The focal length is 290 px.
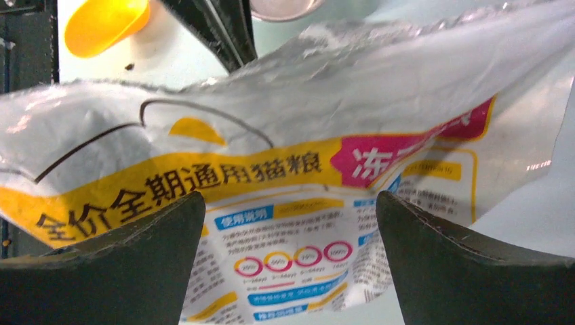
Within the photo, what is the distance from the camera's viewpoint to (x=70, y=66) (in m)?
0.387

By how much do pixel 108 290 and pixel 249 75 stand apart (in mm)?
78

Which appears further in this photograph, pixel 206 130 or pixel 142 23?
pixel 142 23

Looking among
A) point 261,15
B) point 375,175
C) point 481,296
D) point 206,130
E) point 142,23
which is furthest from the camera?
point 142,23

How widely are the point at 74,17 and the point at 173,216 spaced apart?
1.188ft

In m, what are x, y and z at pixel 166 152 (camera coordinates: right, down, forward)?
(-0.055, -0.005, 0.130)

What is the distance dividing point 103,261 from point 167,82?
354 millimetres

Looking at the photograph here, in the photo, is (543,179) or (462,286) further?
(543,179)

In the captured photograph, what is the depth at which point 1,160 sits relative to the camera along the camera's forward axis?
109 millimetres

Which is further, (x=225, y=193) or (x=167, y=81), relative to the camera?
(x=167, y=81)

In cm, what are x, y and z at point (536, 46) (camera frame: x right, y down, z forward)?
(9.4, -4.4, 11.0)

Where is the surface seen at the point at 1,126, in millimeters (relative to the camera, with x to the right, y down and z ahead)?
(-104, -13, 104)

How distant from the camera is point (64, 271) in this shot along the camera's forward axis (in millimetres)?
59

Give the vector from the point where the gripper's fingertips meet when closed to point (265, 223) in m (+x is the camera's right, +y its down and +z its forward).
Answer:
(-0.012, 0.015, 0.007)

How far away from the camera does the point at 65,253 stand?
7.6 cm

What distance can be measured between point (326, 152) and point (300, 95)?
30 mm

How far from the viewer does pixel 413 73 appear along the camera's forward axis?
0.109 metres

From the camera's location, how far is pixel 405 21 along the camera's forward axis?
38.8 centimetres

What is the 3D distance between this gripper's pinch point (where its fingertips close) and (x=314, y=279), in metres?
0.070

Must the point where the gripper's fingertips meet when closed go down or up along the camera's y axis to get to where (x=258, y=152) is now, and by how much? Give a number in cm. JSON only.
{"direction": "up", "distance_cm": 2.2}

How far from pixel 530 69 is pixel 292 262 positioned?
5.86 inches

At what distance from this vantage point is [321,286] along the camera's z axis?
194mm

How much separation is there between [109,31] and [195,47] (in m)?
0.101

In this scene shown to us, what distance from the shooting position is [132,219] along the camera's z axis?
139 millimetres

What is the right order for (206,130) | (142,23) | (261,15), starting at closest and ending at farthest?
(206,130)
(261,15)
(142,23)

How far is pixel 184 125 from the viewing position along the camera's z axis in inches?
4.65

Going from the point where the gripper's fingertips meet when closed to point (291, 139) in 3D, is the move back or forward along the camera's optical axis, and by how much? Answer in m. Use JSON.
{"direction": "back", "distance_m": 0.027}
